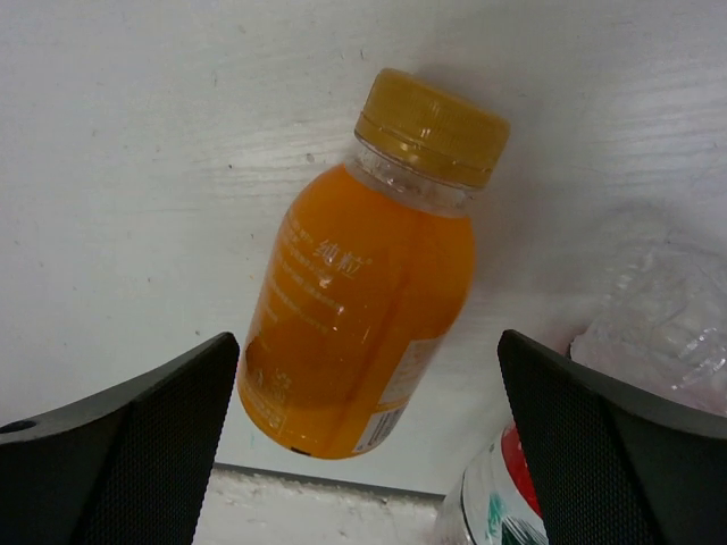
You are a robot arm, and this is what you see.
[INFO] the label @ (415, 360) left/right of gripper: right
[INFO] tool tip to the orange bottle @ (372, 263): 0.04 m
